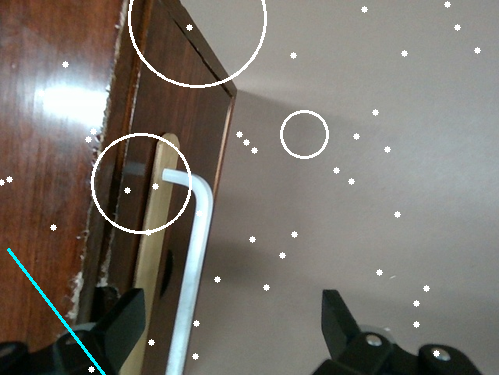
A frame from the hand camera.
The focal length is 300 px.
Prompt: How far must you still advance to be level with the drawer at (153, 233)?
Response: 1.9 cm

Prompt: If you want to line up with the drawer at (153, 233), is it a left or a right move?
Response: left

